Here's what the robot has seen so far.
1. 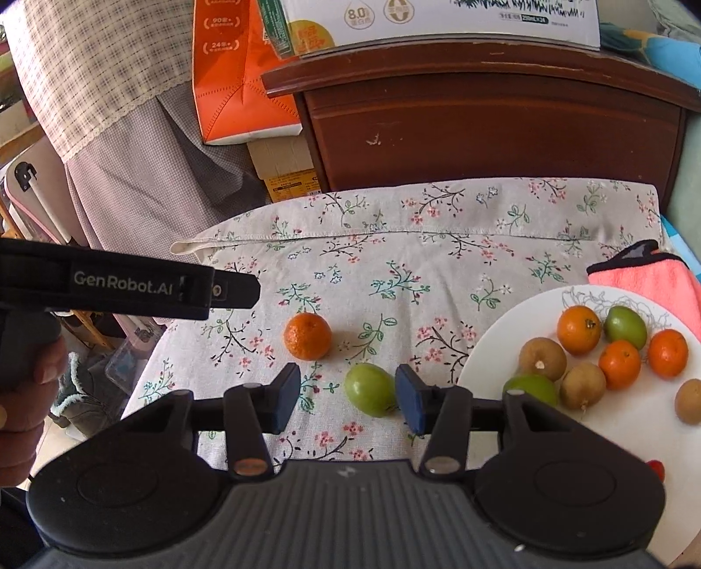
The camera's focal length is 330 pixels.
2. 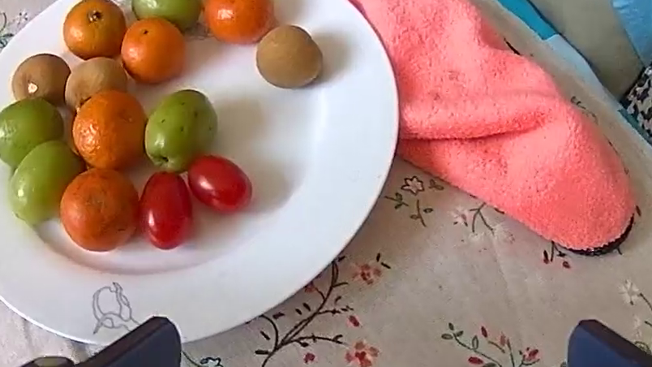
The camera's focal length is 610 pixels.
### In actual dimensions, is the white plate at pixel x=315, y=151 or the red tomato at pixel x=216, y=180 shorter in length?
the red tomato

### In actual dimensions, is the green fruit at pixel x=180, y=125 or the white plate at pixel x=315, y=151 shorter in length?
the green fruit

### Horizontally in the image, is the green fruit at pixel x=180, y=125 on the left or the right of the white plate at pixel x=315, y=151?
left

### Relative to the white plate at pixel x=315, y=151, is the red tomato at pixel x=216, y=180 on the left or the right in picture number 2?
left

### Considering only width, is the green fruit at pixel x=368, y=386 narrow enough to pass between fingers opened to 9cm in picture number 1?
yes

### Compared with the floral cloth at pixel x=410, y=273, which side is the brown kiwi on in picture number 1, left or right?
right

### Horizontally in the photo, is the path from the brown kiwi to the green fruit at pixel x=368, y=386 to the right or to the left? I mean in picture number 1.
left

